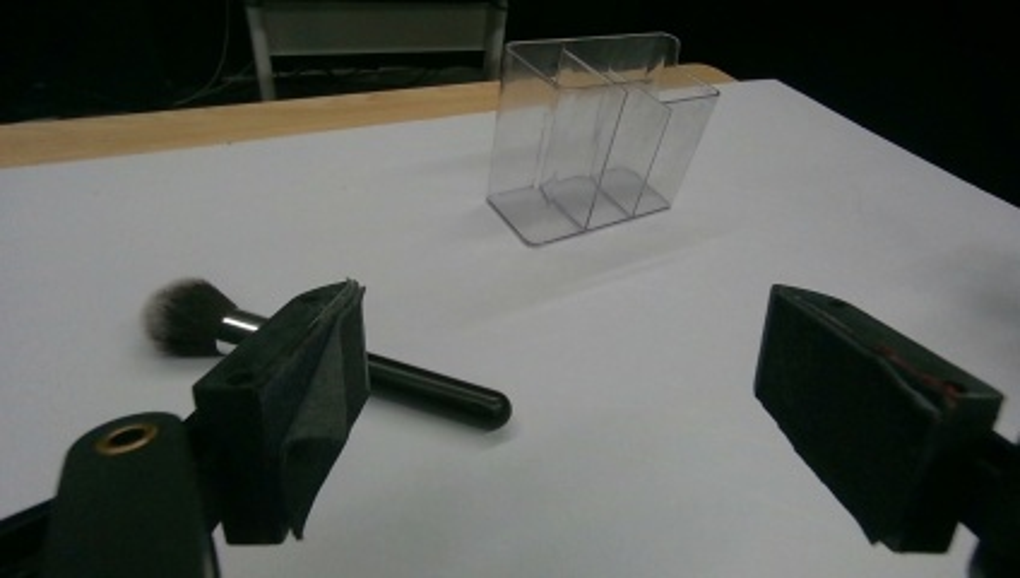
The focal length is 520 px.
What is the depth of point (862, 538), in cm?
21.5
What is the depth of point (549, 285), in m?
0.299
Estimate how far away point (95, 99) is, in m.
1.393
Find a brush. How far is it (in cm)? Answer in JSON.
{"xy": [429, 388], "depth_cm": 22.1}
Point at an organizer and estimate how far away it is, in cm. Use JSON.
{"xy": [595, 138], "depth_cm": 28.6}
